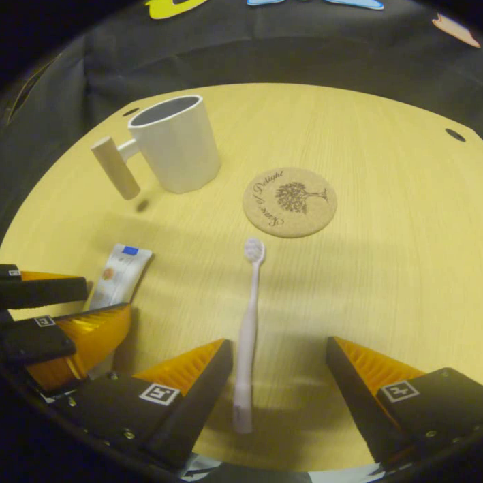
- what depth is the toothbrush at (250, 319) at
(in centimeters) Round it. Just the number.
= 16
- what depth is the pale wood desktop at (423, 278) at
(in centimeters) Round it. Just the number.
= 17
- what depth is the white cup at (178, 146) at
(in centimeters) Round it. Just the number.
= 17
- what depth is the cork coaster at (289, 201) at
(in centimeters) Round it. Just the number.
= 21
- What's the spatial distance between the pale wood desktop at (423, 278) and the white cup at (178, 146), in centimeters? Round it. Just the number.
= 26
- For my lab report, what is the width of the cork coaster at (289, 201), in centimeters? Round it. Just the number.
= 9
